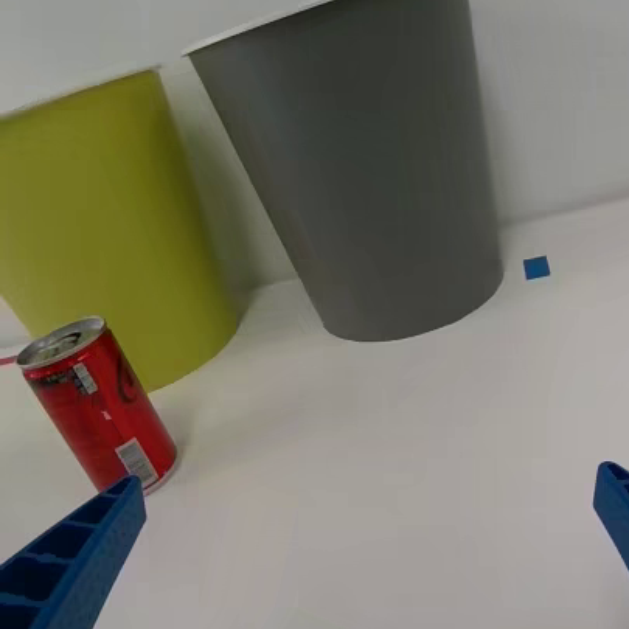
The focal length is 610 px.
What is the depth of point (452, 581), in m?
0.256
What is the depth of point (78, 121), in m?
0.404
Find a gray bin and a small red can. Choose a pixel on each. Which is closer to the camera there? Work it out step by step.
Gray bin: pixel (375, 171), depth ~ 38.9 cm
Small red can: pixel (103, 410), depth ~ 34.2 cm
Depths: 34.2 < 38.9
Answer: small red can
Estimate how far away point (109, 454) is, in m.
0.351
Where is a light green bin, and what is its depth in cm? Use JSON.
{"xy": [97, 224], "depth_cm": 43.4}
